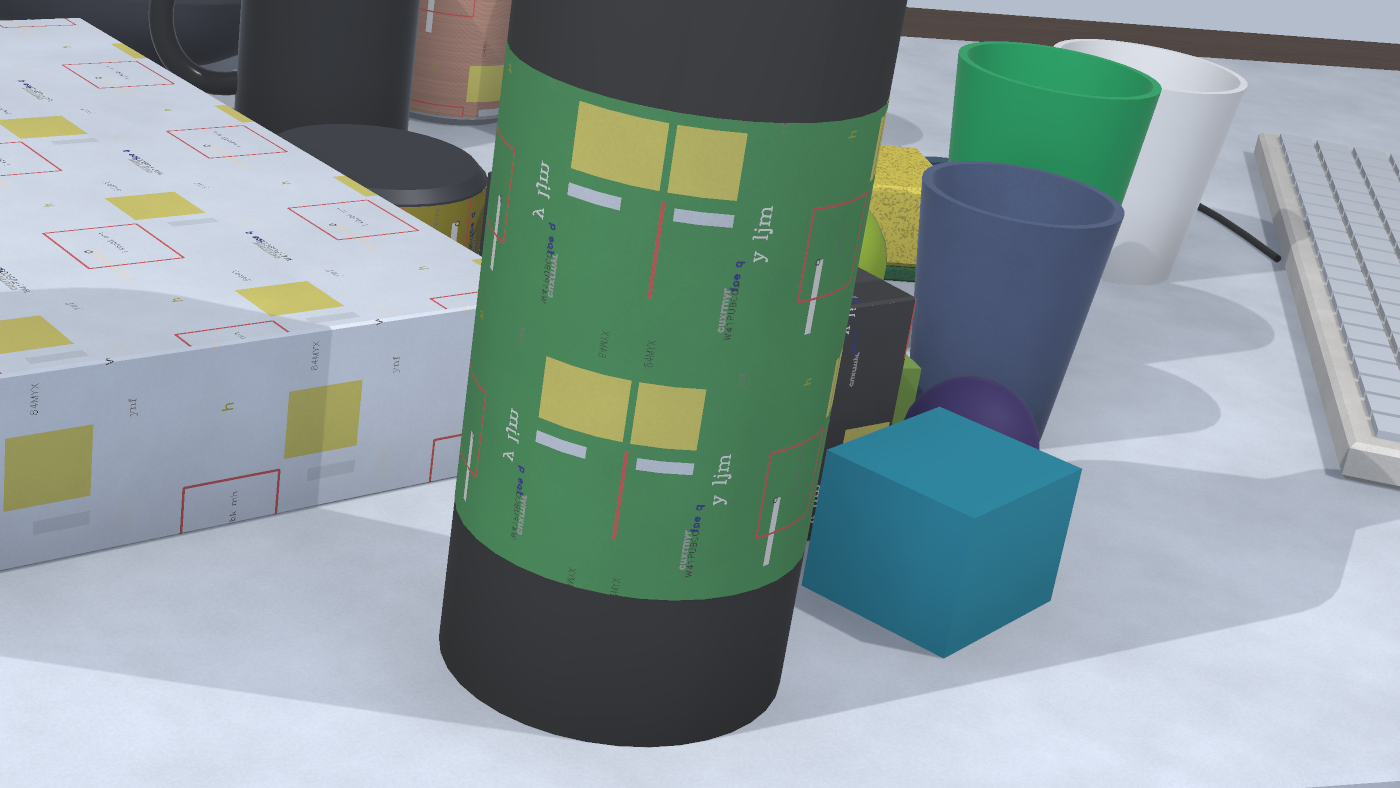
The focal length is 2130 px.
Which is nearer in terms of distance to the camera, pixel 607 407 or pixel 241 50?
pixel 607 407

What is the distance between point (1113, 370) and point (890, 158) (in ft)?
0.458

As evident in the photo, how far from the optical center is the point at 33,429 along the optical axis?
0.527 m

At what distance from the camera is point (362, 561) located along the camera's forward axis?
1.872 feet

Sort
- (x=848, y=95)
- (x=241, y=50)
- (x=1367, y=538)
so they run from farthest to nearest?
(x=241, y=50) → (x=1367, y=538) → (x=848, y=95)

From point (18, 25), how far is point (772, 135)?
0.454 m

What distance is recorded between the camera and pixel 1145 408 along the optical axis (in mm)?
761

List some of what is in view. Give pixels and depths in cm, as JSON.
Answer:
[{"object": "block", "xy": [939, 529], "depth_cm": 56.0}]

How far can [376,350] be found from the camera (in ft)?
1.928

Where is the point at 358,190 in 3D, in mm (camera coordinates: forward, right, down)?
(684, -110, -65)

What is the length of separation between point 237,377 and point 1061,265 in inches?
10.35

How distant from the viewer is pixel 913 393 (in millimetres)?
676

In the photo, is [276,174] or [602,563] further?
[276,174]

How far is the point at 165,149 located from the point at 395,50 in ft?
0.647

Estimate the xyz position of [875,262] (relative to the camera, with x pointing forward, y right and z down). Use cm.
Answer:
(75.3, 6.2, -4.7)

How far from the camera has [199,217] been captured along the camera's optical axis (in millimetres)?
638

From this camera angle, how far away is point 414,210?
754 millimetres

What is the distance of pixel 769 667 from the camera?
0.523 m
